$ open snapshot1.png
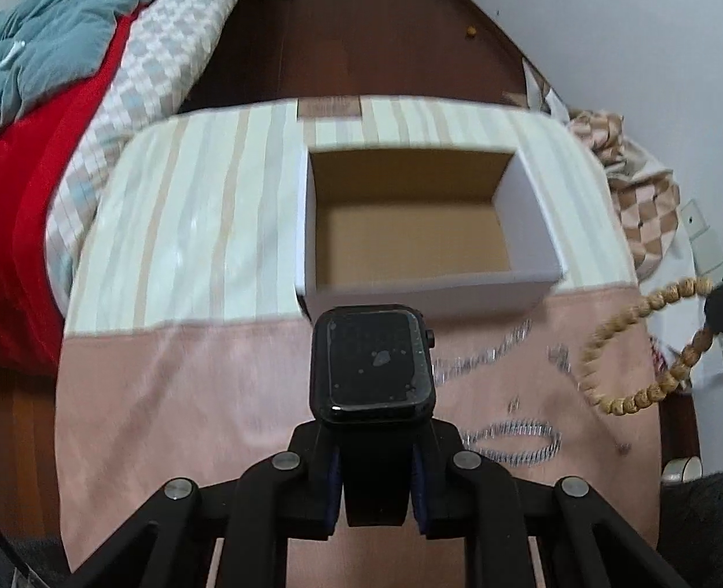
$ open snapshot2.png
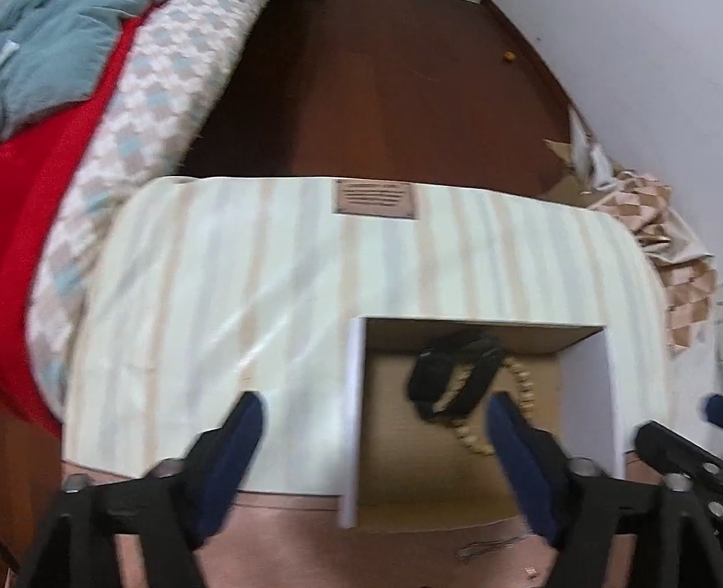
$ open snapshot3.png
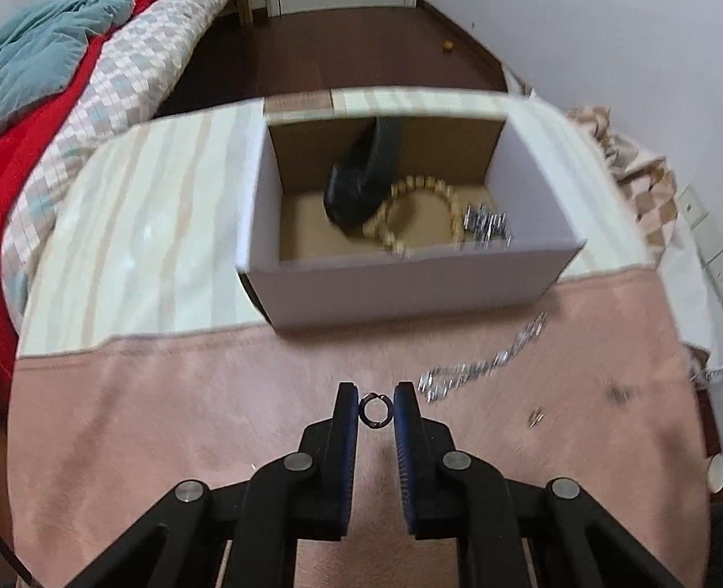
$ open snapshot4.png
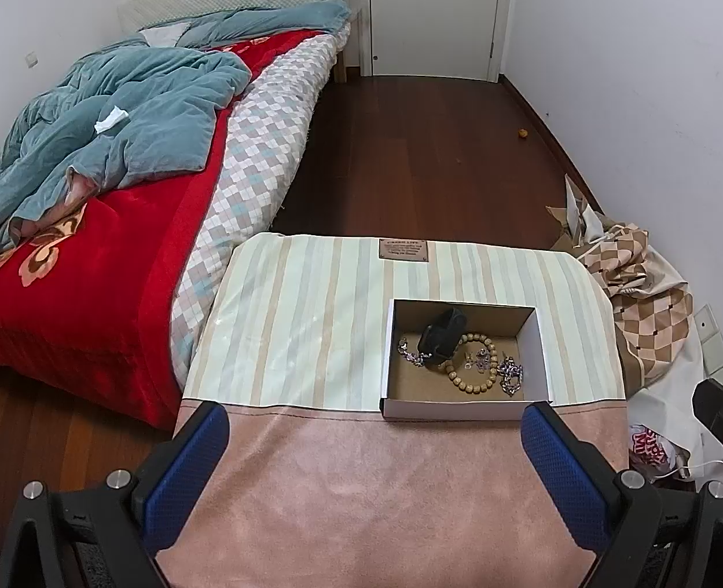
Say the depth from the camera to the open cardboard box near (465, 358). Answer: 42.9 cm.
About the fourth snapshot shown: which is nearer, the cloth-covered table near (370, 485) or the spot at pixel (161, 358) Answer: The cloth-covered table near (370, 485).
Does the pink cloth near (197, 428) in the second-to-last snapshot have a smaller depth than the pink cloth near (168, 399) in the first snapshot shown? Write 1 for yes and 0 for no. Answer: 1
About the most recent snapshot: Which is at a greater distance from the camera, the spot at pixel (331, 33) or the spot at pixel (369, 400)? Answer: The spot at pixel (331, 33).
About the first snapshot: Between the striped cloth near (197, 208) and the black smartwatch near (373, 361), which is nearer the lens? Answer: The black smartwatch.
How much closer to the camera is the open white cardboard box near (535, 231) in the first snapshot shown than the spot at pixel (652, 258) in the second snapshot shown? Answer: 31.4 cm.
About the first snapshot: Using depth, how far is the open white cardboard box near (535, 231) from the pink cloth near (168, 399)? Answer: 31.6 cm.
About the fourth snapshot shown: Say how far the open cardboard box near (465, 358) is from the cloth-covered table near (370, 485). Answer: 19.4 cm.
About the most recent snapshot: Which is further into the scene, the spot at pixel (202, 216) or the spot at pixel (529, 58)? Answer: The spot at pixel (529, 58).
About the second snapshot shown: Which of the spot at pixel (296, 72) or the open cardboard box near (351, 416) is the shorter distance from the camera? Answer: The open cardboard box near (351, 416).
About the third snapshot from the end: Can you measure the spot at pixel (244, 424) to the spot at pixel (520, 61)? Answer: 178.2 cm.
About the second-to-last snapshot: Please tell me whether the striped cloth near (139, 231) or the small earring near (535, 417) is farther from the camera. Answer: The striped cloth.
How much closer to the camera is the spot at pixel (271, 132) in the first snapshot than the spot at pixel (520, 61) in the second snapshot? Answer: 90.6 cm.
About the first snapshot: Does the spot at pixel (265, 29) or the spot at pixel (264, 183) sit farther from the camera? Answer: The spot at pixel (265, 29).
